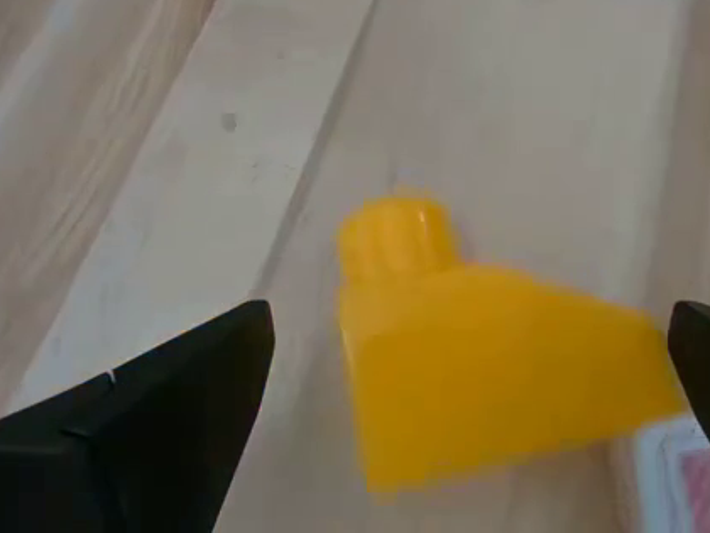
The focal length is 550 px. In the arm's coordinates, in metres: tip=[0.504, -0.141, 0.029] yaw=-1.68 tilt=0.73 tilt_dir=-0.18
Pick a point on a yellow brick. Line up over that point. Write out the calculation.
Yellow brick: at (474, 364)
Where the gripper would land: (478, 329)
Offset right in the picture ≈ -0.001 m
Offset up in the picture ≈ -0.007 m
Picture right, in the arm's axes = (cos(yaw), sin(yaw)) = (cos(-1.68), sin(-1.68)) = (-0.109, -0.994)
Picture up, in the arm's axes = (-sin(yaw), cos(yaw)) = (0.994, -0.109)
Move = offset right × picture right + offset up × picture up = -0.001 × (-0.109, -0.994) + (-0.007) × (0.994, -0.109) = (-0.007, 0.002) m
Target = tip + move = (0.504, -0.141) + (-0.007, 0.002) = (0.497, -0.139) m
Distance to move = √((-0.007)² + 0.002²) = 0.007 m
Already lined up (within 0.02 m)? 0.007 < 0.02, so yes
